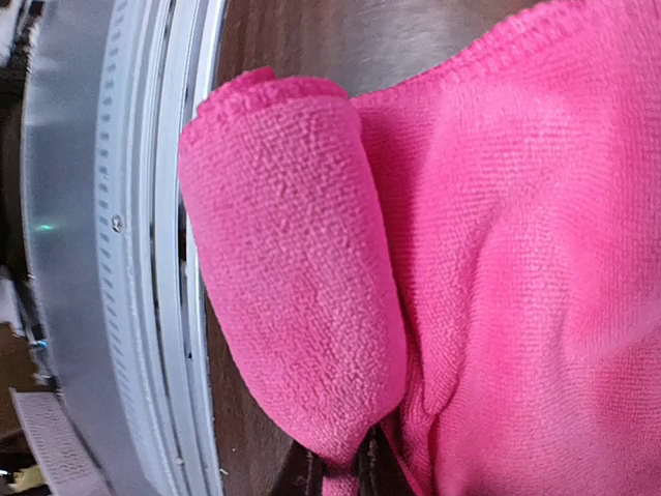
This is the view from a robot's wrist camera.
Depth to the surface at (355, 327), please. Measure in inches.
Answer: In camera coordinates, the surface at (355, 327) has a depth of 2.7 inches.
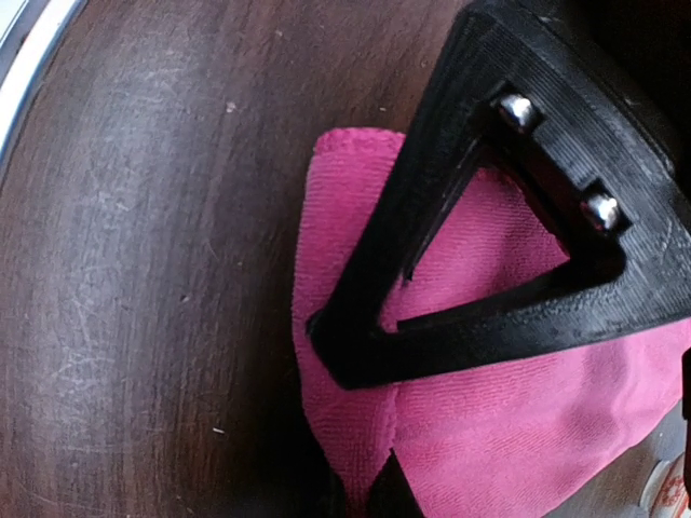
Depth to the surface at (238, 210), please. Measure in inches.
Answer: In camera coordinates, the surface at (238, 210) has a depth of 3.5 inches.
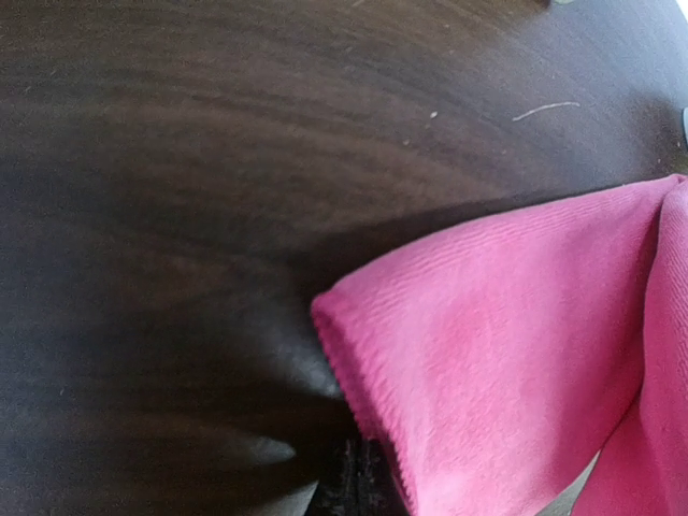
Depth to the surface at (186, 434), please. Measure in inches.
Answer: In camera coordinates, the surface at (186, 434) has a depth of 3.0 inches.
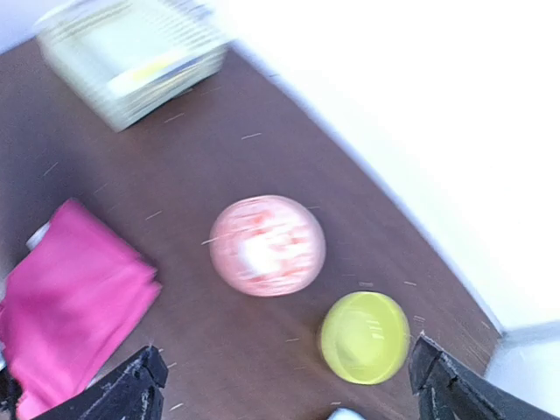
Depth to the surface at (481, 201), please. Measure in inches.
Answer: In camera coordinates, the surface at (481, 201) has a depth of 16.2 inches.
